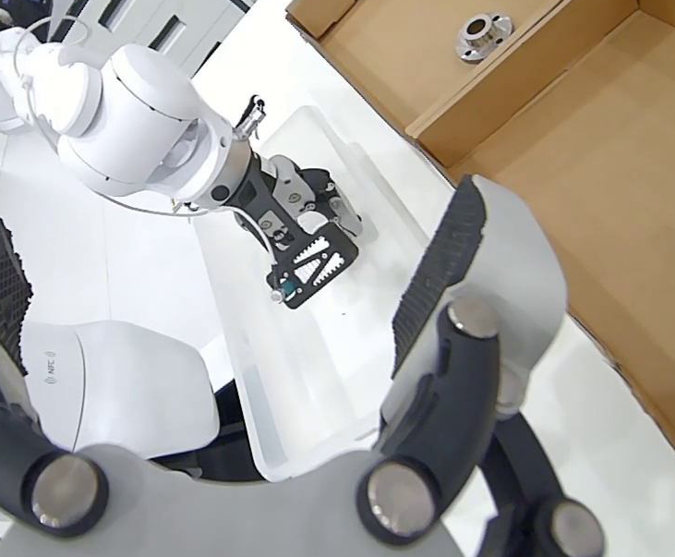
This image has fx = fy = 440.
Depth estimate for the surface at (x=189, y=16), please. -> 95.7 cm
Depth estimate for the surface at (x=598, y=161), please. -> 37.6 cm
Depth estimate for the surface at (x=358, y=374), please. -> 45.1 cm
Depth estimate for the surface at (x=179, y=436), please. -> 53.5 cm
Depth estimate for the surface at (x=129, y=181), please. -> 30.3 cm
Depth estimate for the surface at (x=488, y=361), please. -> 7.9 cm
